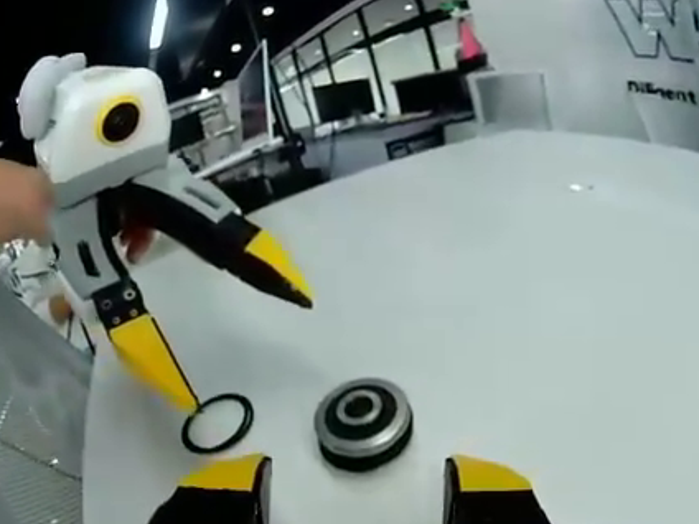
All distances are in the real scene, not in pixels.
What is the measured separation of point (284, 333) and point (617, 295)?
238 millimetres

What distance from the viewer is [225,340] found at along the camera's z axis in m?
0.250

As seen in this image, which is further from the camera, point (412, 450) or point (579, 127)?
point (579, 127)

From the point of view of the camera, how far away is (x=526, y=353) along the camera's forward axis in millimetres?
168

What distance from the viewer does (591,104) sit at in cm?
170.2

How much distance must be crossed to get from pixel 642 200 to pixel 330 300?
0.403m

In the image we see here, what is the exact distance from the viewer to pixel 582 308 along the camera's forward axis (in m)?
0.186

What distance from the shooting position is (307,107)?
4324 millimetres

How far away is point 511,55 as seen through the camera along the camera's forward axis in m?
1.897

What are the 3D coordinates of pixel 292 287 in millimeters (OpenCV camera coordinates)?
(-31, 14, 189)

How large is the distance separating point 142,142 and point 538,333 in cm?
24.3

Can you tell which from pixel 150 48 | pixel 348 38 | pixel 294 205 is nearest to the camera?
pixel 294 205

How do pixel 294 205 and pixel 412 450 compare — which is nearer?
pixel 412 450

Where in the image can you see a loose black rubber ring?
(218, 422)

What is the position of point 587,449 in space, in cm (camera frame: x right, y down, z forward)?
(10.0, 7.6, 10.5)

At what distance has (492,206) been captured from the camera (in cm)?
38.7

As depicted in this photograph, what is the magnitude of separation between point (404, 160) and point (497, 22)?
2.007m

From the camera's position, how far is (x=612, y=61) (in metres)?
1.452
